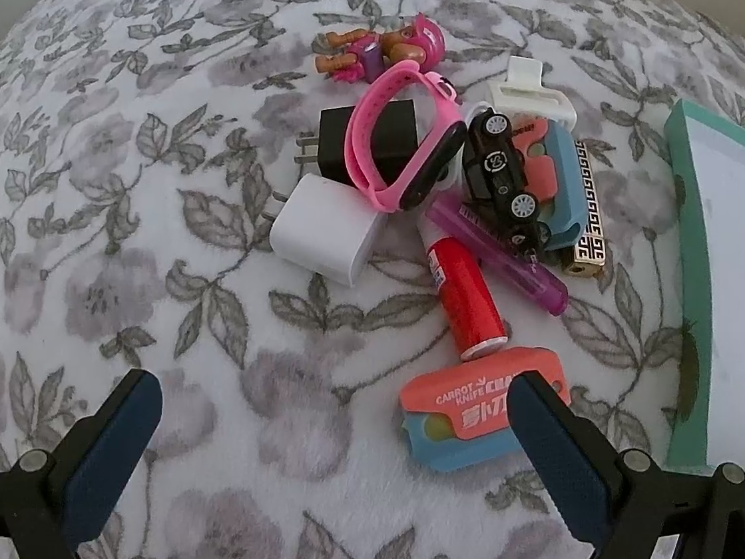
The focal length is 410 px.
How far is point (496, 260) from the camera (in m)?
0.171
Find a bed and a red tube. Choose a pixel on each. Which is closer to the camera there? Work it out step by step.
Bed: pixel (66, 266), depth: about 22.4 cm
Red tube: pixel (467, 299), depth: about 16.2 cm
Depths: 16.2 < 22.4
Answer: red tube
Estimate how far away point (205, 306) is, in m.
0.201
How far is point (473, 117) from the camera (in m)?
0.174
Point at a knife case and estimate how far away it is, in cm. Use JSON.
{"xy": [467, 414], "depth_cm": 14.5}
